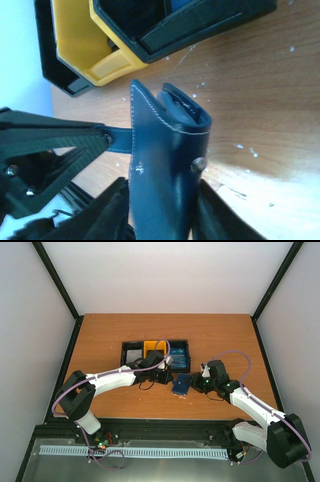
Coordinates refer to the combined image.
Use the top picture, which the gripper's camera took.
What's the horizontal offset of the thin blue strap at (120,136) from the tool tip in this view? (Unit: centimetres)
left by 3.2 cm
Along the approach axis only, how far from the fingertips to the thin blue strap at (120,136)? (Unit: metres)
0.055 m
